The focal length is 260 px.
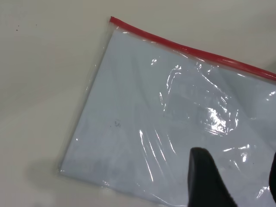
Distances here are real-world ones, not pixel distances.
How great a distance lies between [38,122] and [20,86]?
0.055 meters

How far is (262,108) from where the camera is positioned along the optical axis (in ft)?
1.290

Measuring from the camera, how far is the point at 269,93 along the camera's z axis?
0.400 m

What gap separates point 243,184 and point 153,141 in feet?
0.448

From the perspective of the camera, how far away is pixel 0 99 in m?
0.339

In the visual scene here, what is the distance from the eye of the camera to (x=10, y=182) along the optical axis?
1.040 ft

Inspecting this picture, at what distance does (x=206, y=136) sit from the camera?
0.373 metres

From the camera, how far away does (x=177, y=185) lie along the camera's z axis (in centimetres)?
35.7

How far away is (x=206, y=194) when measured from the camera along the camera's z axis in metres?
0.082

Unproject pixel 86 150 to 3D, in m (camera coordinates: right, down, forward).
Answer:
(-0.070, 0.057, 0.345)

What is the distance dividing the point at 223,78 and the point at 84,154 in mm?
228

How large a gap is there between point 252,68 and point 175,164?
188mm

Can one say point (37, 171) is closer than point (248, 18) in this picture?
Yes

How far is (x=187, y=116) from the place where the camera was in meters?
0.379

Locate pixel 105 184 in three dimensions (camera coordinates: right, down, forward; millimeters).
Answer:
(-45, 100, 340)

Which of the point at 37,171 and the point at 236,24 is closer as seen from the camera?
the point at 37,171
